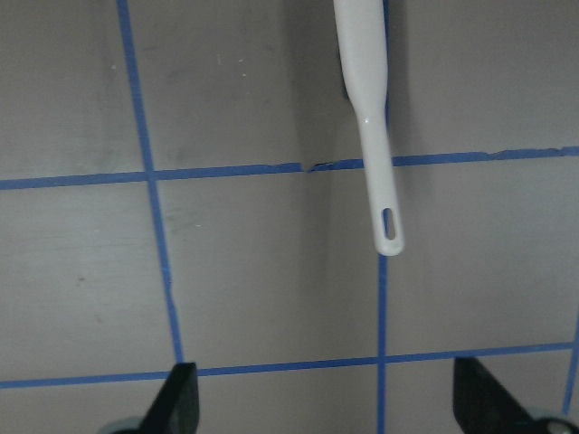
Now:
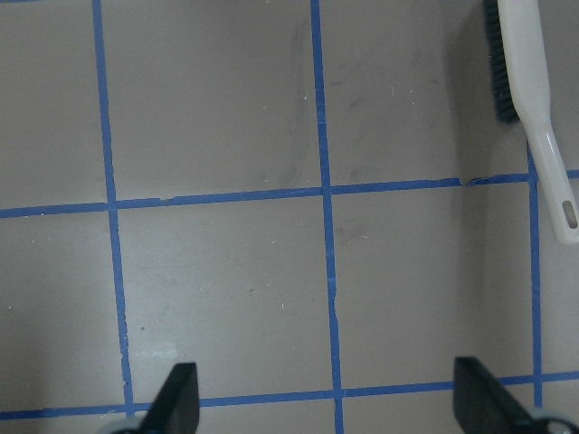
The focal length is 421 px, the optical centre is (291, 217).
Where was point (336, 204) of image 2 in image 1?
[164, 191]
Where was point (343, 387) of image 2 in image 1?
hidden
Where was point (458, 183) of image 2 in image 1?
[299, 168]
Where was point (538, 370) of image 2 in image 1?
[383, 352]
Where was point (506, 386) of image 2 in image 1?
[349, 366]
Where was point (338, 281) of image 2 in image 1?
[172, 270]
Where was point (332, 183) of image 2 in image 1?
[156, 168]
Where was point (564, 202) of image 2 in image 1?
[385, 210]
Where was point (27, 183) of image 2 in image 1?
out of view
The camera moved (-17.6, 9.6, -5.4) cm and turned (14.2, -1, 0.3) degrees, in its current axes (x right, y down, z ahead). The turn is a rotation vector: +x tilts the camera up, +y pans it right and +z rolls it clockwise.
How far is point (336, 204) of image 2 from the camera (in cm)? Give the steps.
Same point in image 1: (164, 191)
Lens distortion: small
Without the rotation = (164, 191) rotated by (-14.2, 1, -0.3) degrees = (170, 297)
Disparity in x = 170 − 336 = -166 px
Pixels from centre = 170 − 291 = -121 px
Depth = (focal length × move right − pixels from centre × move ahead) ÷ disparity = (421 × (-17.6) − (-121) × (-5.4)) ÷ (-166) = (-7409.6 − 653.4) ÷ (-166) = -8063 ÷ (-166) = 48.6 cm
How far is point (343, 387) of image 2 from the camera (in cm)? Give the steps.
Same point in image 1: hidden, so can't triangulate
Depth by eye ≈ 49.3 cm
